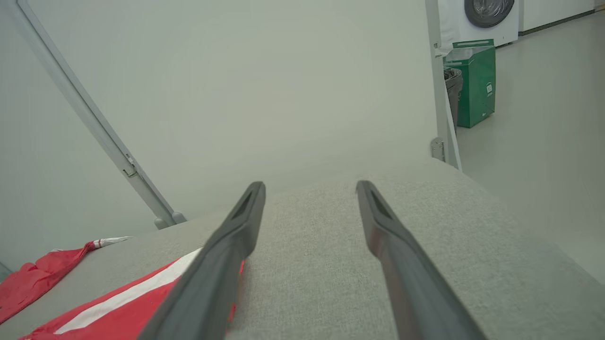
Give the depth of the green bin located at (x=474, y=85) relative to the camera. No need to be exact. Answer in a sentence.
The green bin located at (x=474, y=85) is at a depth of 42 in.
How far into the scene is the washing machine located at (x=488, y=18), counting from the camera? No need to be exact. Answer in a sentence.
The estimated depth of the washing machine located at (x=488, y=18) from the camera is 86 in.
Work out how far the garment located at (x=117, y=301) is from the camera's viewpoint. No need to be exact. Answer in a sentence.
From the lens, the garment located at (x=117, y=301) is about 11 in away.
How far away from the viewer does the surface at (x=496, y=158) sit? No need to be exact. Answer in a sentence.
Looking through the camera, the surface at (x=496, y=158) is about 38 in away.
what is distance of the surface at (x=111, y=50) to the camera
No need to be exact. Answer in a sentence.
The distance from the camera to the surface at (x=111, y=50) is 23 in.
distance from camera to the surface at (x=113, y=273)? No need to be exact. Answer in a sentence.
The surface at (x=113, y=273) sits 15 in from the camera.
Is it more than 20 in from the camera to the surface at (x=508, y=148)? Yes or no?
Yes
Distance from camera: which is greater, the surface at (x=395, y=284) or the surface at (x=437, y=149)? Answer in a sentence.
For the surface at (x=395, y=284) versus the surface at (x=437, y=149), the deeper object is the surface at (x=437, y=149).
